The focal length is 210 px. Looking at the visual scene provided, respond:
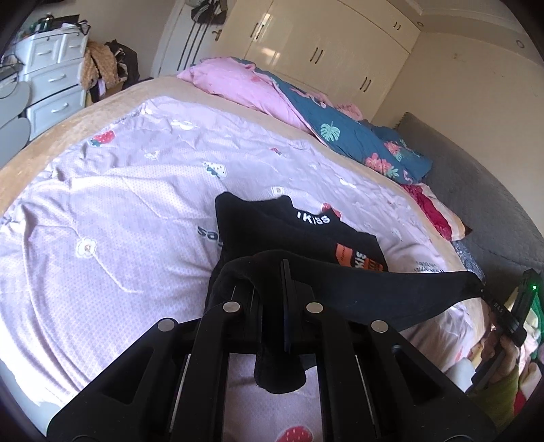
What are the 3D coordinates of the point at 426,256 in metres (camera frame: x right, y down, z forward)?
(0.558, 0.143, 0.598)

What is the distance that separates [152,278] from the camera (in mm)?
217

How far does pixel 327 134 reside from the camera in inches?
41.38

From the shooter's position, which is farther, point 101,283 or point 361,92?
point 361,92

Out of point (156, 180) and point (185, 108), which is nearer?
point (156, 180)

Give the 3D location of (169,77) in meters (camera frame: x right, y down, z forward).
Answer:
(-0.650, -0.886, 0.996)

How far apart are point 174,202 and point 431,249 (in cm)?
86.7

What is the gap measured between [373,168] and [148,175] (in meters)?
1.215

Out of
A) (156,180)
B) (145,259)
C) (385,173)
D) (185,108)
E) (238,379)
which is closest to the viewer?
(238,379)

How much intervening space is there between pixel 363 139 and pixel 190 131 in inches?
37.37

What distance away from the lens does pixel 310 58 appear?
2.038 meters

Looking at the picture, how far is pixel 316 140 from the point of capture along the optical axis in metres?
1.078

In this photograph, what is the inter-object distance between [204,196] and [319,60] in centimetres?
266.3

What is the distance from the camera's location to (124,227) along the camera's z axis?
243 mm

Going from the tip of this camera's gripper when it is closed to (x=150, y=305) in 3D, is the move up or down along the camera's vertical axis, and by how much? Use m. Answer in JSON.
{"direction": "down", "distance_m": 0.064}

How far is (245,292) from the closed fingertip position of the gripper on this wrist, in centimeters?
3.9

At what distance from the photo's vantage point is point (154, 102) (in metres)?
0.526

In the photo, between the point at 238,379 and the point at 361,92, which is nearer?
the point at 238,379

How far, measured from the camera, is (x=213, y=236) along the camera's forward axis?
12.36 inches

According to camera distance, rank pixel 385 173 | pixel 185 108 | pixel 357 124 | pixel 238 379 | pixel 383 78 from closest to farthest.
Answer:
pixel 238 379, pixel 185 108, pixel 357 124, pixel 385 173, pixel 383 78

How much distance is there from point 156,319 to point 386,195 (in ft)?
3.183

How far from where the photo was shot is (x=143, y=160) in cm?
34.8

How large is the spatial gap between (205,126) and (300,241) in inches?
17.52

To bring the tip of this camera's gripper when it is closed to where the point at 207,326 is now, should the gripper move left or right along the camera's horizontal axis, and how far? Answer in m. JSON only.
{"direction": "left", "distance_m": 0.023}

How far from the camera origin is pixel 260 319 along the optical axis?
76 mm

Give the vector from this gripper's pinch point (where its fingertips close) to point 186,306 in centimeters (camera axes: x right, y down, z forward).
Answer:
(-9.7, 6.7, 7.9)

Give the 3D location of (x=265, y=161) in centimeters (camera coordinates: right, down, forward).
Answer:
(-1.7, -15.3, 56.6)
